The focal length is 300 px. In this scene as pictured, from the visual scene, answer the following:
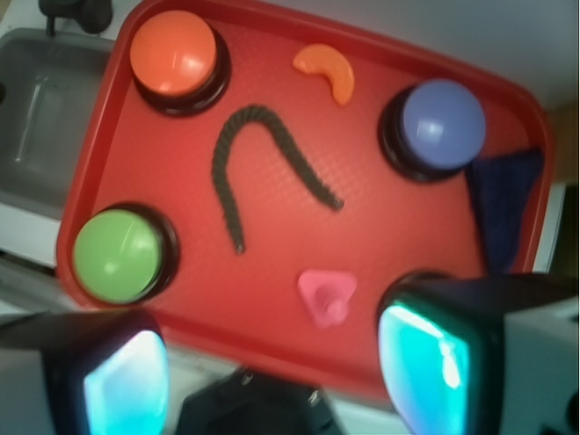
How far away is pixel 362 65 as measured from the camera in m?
0.26

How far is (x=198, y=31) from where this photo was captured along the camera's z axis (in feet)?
0.75

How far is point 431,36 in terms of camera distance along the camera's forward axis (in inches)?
9.89

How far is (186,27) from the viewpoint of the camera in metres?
0.23

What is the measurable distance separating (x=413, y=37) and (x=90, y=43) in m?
0.30

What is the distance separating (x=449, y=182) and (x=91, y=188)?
31.4cm

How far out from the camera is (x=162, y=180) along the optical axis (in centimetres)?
25.9

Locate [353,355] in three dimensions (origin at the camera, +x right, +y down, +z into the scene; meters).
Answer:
(0.069, 0.118, 0.259)

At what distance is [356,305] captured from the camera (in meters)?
0.26

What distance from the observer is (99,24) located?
0.26 meters

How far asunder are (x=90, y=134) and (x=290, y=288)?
214 millimetres

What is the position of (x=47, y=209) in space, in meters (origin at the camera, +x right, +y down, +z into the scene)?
(-0.214, -0.011, 0.268)

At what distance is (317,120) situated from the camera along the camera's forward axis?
260mm

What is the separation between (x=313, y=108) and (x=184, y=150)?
0.12 m

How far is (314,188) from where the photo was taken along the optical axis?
25.6 cm

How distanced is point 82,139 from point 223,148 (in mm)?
137

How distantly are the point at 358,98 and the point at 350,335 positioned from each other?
20.9 centimetres

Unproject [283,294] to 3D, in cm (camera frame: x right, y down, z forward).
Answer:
(0.7, 6.3, 25.9)
